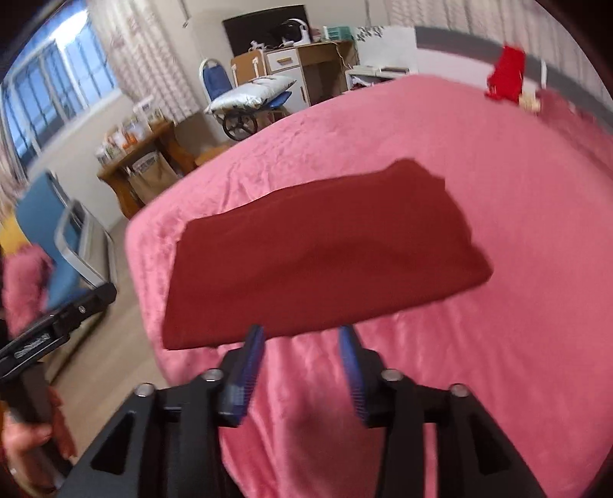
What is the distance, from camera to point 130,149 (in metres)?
0.944

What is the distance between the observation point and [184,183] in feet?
1.806

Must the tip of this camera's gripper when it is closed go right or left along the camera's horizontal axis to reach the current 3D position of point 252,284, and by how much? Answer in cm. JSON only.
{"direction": "left", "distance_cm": 6.2}

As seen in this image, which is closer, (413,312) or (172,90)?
(413,312)

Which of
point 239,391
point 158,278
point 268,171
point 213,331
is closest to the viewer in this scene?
point 239,391

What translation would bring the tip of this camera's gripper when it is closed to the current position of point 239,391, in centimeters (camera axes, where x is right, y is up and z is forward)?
(-2.2, -0.7, -6.0)

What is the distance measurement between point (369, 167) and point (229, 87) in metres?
1.294

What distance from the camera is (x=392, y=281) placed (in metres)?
0.245

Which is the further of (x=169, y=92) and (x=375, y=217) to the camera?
(x=169, y=92)

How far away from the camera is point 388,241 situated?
0.879ft

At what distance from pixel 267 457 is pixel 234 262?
24.5 cm

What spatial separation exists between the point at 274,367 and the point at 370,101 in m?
0.843

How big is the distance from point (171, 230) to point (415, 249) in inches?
17.08

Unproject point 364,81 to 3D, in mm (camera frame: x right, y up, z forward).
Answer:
(505, 1464, 1405)

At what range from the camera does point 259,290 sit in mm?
278

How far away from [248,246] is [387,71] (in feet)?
5.876

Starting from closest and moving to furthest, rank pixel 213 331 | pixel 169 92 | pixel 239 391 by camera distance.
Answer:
1. pixel 239 391
2. pixel 213 331
3. pixel 169 92

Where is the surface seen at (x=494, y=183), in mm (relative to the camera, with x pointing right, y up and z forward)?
(352, 147, 300)

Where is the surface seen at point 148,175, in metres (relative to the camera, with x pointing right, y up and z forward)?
(-0.875, 0.502, 1.054)

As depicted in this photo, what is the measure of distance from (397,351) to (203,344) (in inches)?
8.65

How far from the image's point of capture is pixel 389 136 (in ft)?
1.485

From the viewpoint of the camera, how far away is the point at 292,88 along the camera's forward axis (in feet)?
4.462

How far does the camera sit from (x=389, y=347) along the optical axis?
0.213 m

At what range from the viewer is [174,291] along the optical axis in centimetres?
30.4

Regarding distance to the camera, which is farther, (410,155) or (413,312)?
(410,155)

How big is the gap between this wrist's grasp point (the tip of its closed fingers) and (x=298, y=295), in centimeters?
13.6

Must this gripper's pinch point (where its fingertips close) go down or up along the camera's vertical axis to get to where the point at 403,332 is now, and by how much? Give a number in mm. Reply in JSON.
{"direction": "down", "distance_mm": 34}
